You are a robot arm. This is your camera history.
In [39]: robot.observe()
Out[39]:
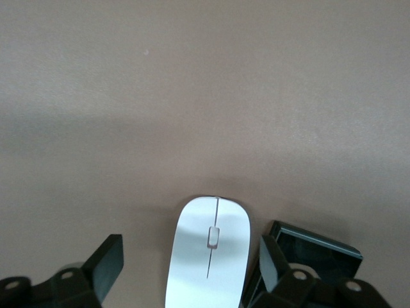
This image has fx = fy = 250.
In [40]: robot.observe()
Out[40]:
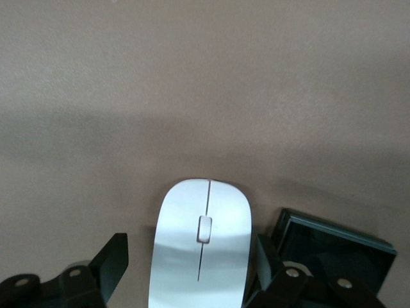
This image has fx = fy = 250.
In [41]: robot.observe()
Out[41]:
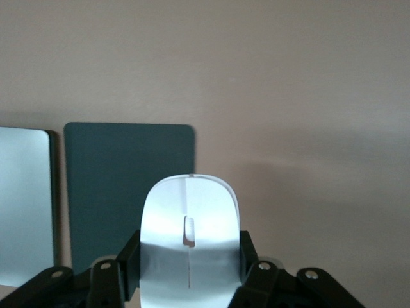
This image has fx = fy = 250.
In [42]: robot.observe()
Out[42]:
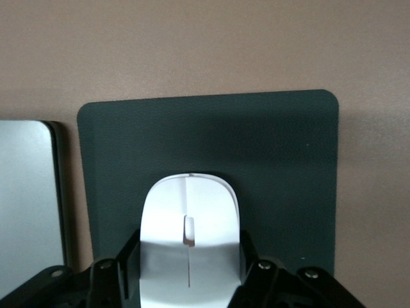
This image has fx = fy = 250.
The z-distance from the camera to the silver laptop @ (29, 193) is 0.16 meters.
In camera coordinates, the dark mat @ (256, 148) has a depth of 0.15 meters.
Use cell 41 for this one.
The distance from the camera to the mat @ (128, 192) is 0.29 meters.
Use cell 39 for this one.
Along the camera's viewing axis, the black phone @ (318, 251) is 0.19 meters out.
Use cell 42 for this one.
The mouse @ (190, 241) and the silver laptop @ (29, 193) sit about 0.11 meters from each other.
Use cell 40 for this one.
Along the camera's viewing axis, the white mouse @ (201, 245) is 0.14 meters out.
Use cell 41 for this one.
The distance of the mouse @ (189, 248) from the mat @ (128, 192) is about 0.18 meters.
